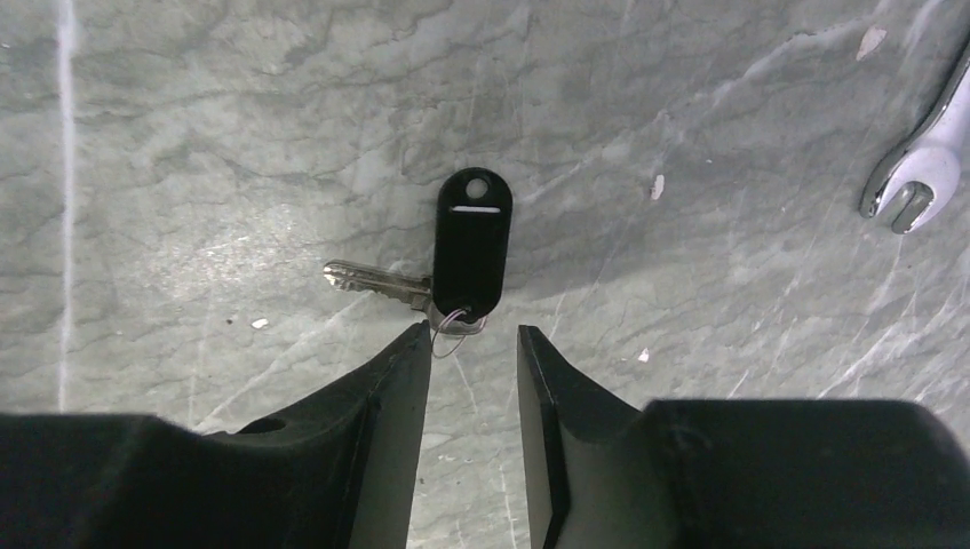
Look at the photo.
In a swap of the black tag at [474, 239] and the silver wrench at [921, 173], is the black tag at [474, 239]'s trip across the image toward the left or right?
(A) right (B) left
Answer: A
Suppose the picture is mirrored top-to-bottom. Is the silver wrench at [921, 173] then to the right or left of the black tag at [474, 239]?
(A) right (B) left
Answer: A
